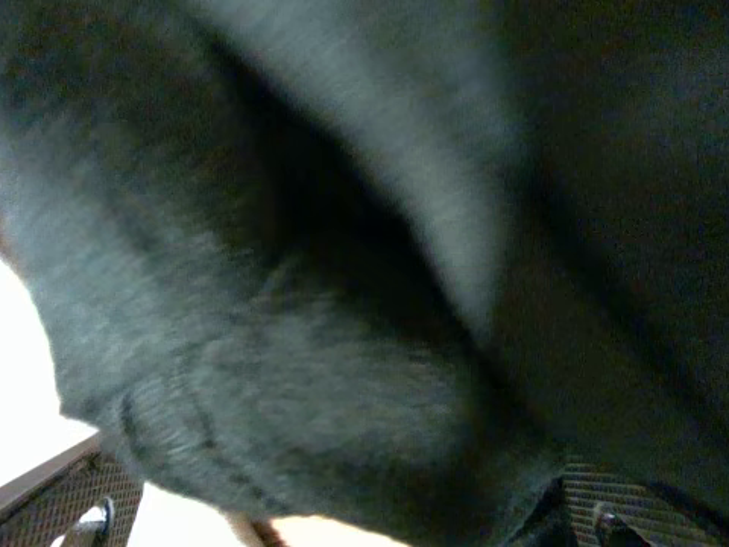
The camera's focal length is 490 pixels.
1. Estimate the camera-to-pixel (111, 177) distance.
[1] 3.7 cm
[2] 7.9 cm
2
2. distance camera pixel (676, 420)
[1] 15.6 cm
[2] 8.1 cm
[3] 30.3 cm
2
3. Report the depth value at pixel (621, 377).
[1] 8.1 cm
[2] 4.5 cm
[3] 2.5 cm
1
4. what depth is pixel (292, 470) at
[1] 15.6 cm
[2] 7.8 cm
2
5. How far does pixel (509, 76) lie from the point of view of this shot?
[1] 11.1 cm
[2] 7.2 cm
2
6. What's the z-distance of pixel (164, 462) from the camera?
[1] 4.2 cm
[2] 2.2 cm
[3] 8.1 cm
3
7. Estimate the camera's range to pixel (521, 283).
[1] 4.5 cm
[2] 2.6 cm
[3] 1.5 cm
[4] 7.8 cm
4
